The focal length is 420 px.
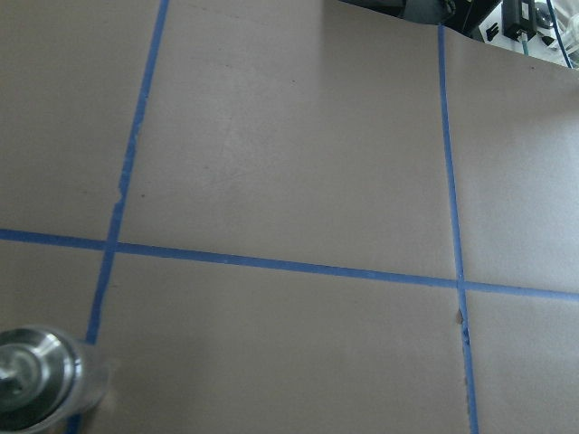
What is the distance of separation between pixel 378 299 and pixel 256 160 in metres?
0.209

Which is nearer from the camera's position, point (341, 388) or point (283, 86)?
point (341, 388)

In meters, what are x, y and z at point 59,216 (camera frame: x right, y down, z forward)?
(-0.221, 0.001, 0.399)

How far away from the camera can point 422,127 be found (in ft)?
1.866

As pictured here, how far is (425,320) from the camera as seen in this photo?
18.78 inches

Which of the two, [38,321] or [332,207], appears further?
[332,207]

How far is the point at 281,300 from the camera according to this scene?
43.6 cm

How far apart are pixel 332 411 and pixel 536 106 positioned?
0.554 meters

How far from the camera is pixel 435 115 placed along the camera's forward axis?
582 mm

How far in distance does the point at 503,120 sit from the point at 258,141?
14.96 inches

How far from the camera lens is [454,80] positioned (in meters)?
0.613

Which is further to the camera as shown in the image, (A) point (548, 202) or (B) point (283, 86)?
(A) point (548, 202)

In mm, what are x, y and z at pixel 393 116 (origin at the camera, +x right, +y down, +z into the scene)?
(138, -133, 560)

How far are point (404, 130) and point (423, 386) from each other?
316 mm

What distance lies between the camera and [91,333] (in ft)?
1.232

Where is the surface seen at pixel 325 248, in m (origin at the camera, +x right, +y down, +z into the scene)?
(0.039, 0.037, 0.469)

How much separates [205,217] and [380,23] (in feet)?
1.298

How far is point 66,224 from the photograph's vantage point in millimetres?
399

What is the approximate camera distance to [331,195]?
493 millimetres

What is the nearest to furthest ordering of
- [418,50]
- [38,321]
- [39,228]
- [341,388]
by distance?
[38,321]
[39,228]
[341,388]
[418,50]

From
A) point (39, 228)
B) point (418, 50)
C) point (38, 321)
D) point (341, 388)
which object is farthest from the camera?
point (418, 50)

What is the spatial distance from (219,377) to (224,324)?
0.161ft

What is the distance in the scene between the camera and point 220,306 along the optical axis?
416 millimetres
